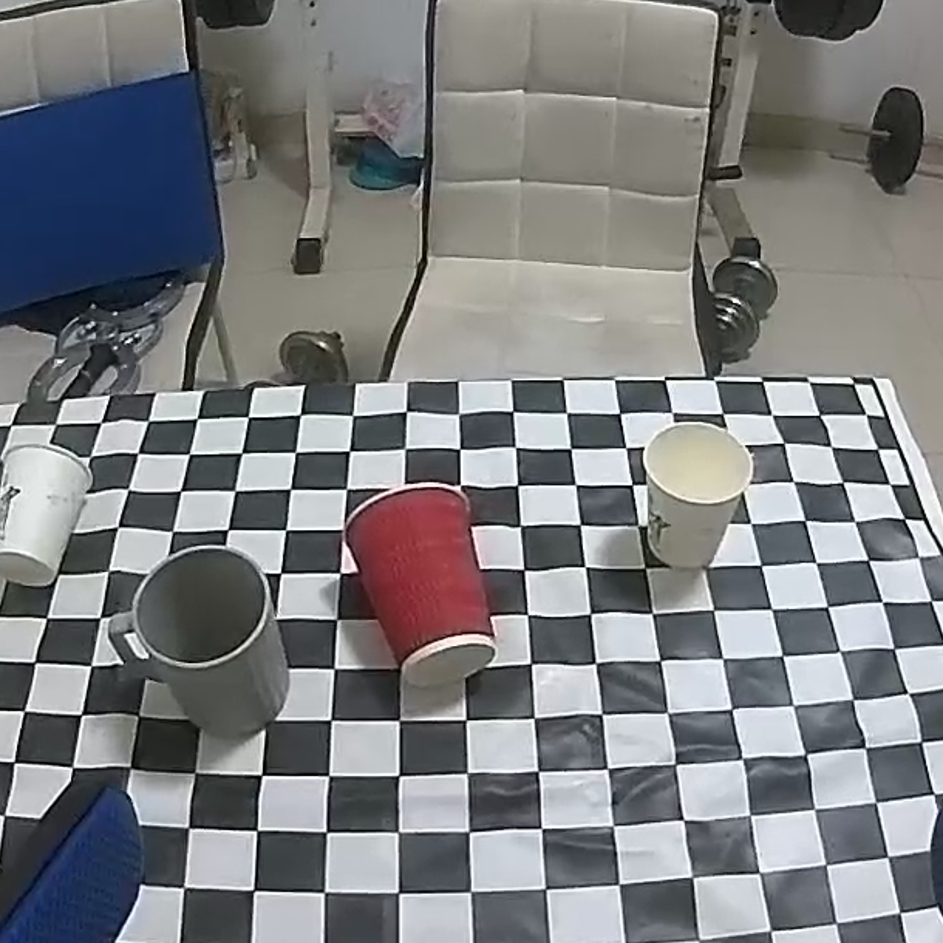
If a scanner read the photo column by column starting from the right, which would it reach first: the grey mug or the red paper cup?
The red paper cup
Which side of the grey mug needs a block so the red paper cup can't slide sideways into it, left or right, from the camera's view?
Right
